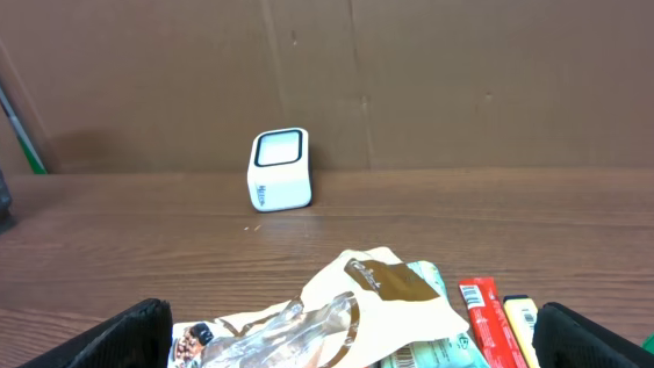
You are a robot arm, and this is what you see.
claw alignment to the teal packet ... 60 millimetres to the right, 158 millimetres down.
the red stick pack lateral offset ... 109 millimetres to the right.
up/down move to align with the red stick pack (tool frame) ... 164 millimetres down.
